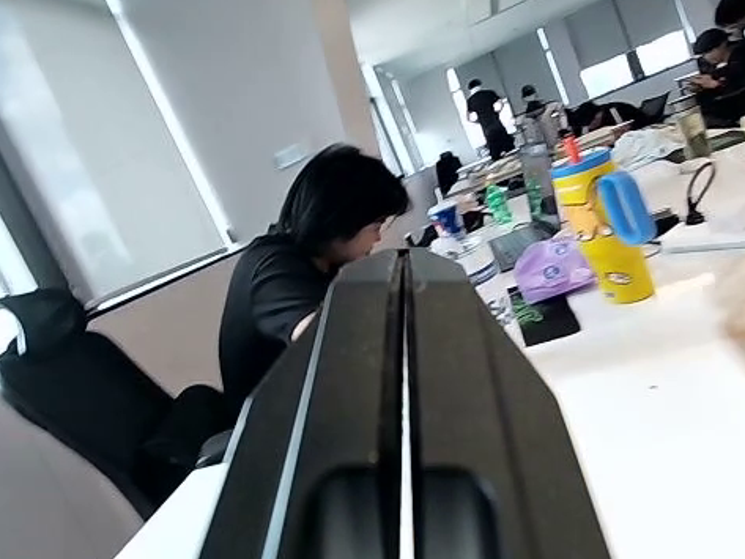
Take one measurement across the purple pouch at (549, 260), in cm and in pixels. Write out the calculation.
Real size ≈ 8.8 cm
Endpoints: (543, 241), (560, 293)
Size in pixels = √((560 - 543)² + (293 - 241)²) = 55 px
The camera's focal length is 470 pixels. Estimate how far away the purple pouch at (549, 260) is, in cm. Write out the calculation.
Depth = focal length · real size / size in pixels = 470 · 8.8 / 55 = 75.2 cm
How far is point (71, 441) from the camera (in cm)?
90.6
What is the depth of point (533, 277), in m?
0.77
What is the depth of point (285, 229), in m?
1.02
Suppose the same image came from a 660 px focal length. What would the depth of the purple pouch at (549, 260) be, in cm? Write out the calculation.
Depth = focal length · real size / size in pixels = 660 · 8.8 / 55 = 105.6 cm
